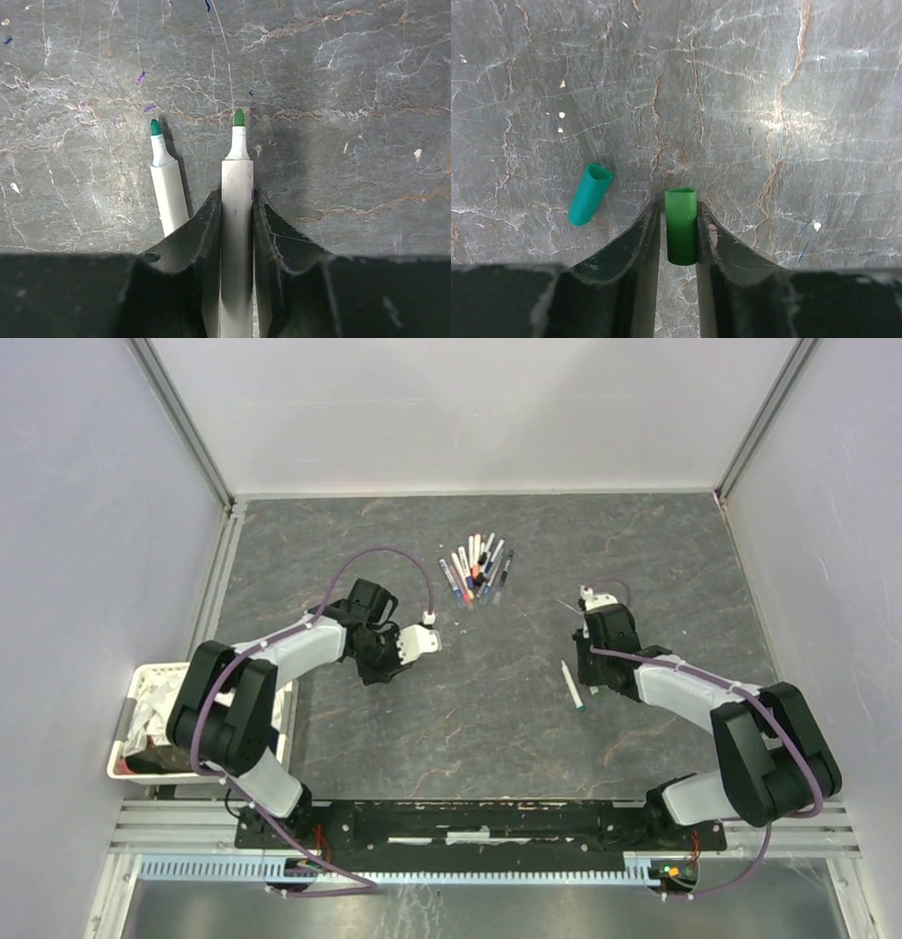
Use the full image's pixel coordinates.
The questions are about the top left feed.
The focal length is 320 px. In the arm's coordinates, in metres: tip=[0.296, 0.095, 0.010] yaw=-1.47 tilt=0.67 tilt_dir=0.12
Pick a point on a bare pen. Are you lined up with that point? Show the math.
Bare pen: pixel (237, 166)
Going straight down, the gripper lands at: (238, 196)
Offset right in the image ≈ 0.001 m
Offset up in the image ≈ 0.018 m
Image right, in the arm's axes = (cos(yaw), sin(yaw)) = (cos(-1.47), sin(-1.47)) = (0.101, -0.995)
Image up, in the arm's axes = (-sin(yaw), cos(yaw)) = (0.995, 0.101)
Move = offset right × image right + offset up × image up = 0.001 × (0.101, -0.995) + 0.018 × (0.995, 0.101) = (0.018, 0.001) m
New position = tip + move = (0.296, 0.095) + (0.018, 0.001) = (0.314, 0.096) m
Length of the move = √(0.018² + 0.001²) = 0.018 m
Lined up (within 0.02 m)? 0.018 < 0.02, so yes
